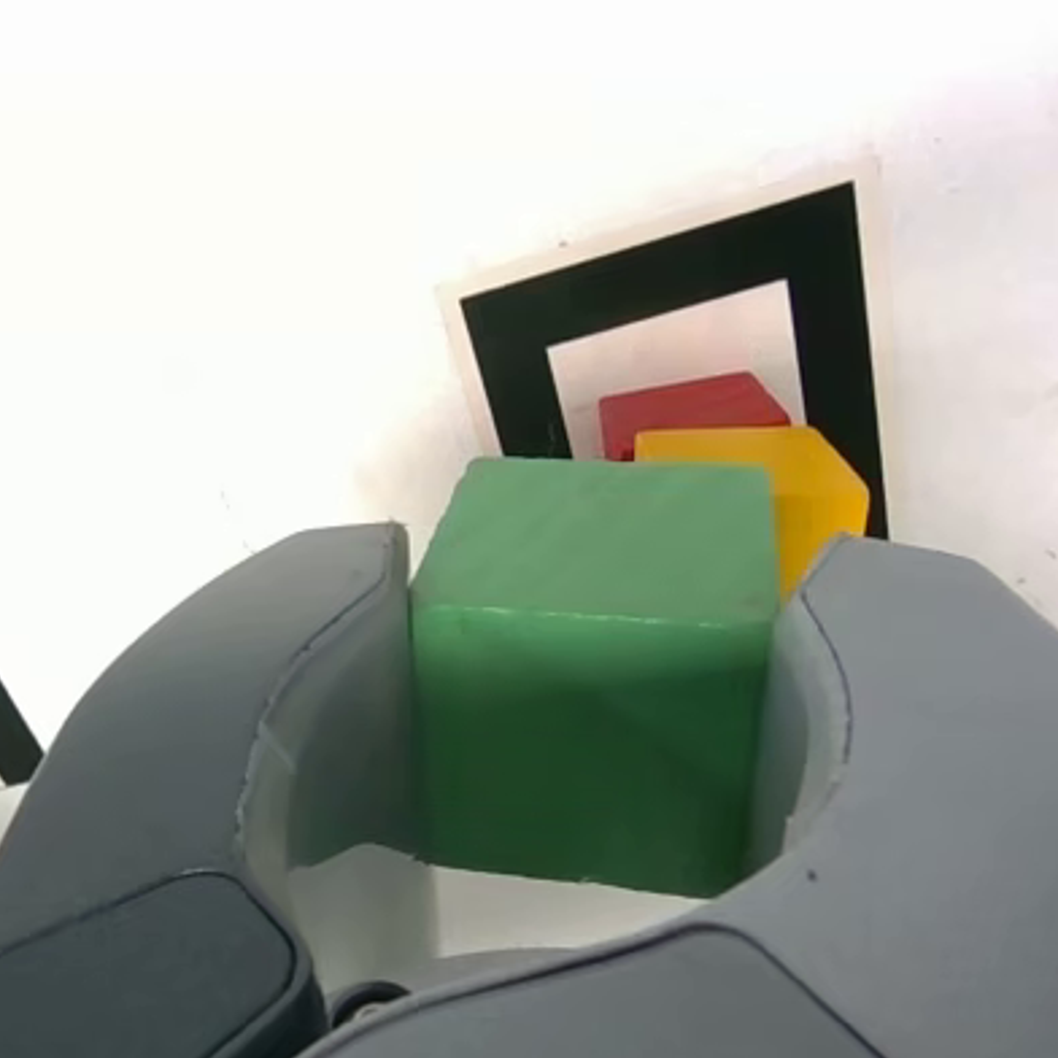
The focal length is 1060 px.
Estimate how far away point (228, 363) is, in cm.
27.8
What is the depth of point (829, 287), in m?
0.262
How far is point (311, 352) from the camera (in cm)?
27.5
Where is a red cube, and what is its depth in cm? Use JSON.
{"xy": [689, 411], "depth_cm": 25.9}
